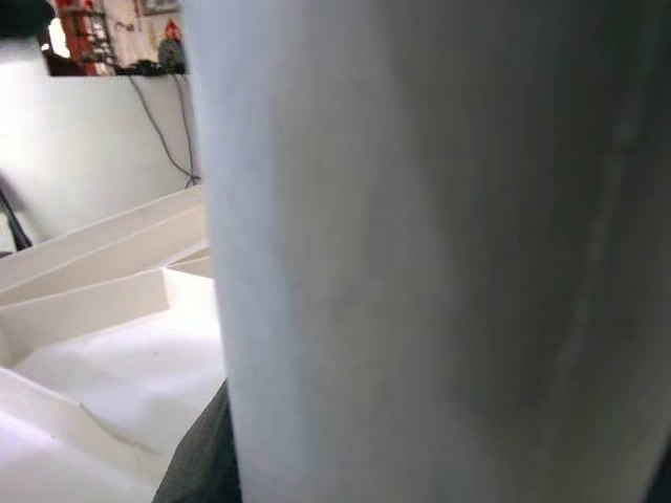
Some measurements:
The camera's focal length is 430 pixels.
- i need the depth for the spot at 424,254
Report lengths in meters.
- About 0.065 meters.
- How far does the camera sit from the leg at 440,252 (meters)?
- About 0.064 meters.
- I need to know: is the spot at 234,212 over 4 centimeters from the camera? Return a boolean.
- True
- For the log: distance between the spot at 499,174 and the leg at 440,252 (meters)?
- About 0.014 meters.
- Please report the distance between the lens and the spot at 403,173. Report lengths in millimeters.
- About 65 millimeters.
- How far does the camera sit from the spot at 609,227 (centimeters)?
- About 5.9 centimeters.
